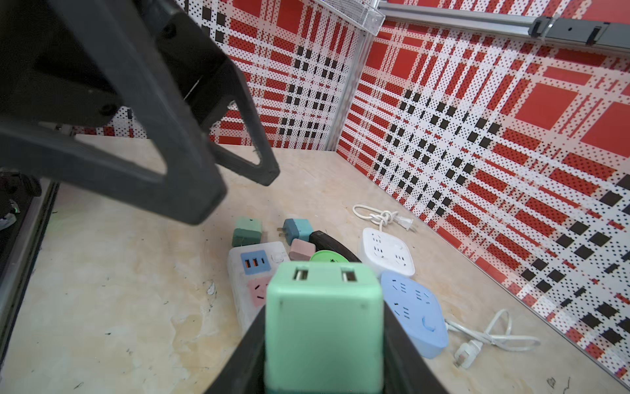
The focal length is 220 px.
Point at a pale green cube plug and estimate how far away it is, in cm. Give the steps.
Pixel: (325, 298)
Edges: (265, 327), (383, 328)
Size in pixels = sqrt((383 - 265)**2 + (328 - 327)**2) = 118 px
Physical size ~ 3.8 cm
Distance from the camera = focal length * physical size / size in pixels = 220 * 3.8 / 118 = 7.1 cm
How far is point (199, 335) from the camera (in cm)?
23.4
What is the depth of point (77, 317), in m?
0.21
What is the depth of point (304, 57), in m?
0.68
